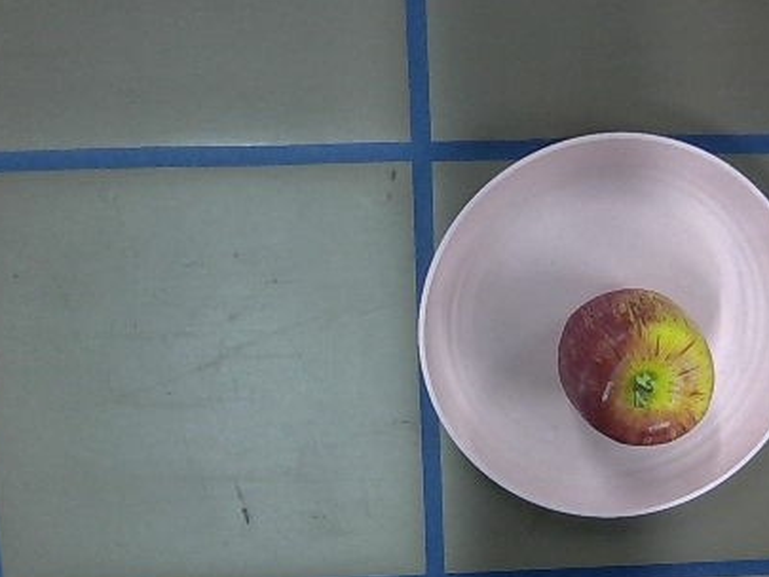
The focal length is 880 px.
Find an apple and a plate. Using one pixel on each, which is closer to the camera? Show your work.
Apple: pixel (635, 363), depth ≈ 40.4 cm
Plate: pixel (597, 213), depth ≈ 45.6 cm
Comparison: 40.4 < 45.6
Closer to the camera: apple
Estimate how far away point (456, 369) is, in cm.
46.7
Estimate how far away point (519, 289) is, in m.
0.462
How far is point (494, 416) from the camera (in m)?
0.474
